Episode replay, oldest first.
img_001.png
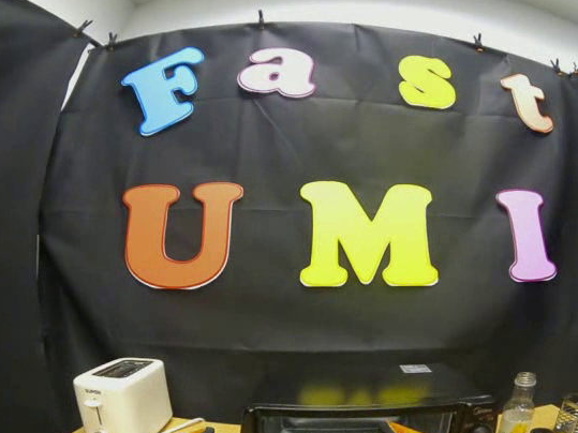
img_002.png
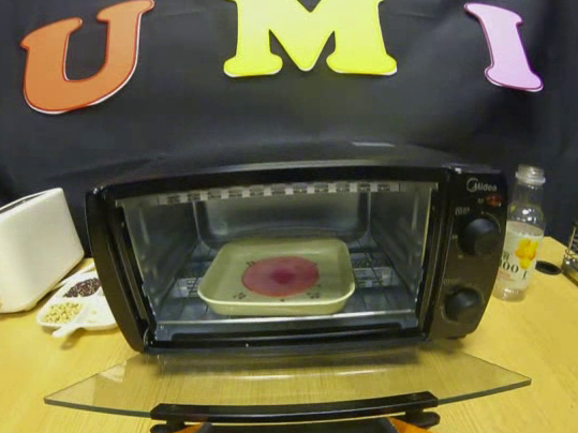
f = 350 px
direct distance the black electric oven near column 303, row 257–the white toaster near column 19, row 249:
401 mm
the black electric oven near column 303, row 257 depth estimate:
372 mm
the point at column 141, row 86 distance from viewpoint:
574 mm
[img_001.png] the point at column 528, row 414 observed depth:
356 mm
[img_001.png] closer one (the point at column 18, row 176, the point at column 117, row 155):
the point at column 18, row 176
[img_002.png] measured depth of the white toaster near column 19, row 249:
377 mm
